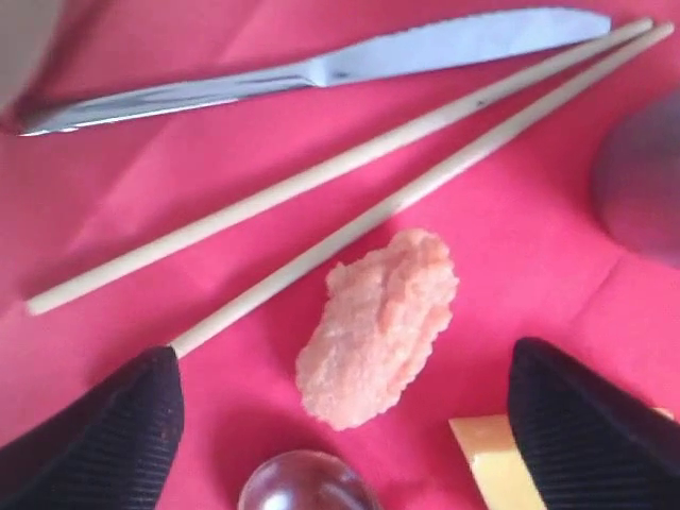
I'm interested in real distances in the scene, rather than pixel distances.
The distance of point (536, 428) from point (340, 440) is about 9.8 cm.
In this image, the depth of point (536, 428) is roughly 10.5 cm.
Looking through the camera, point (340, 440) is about 18.8 cm away.
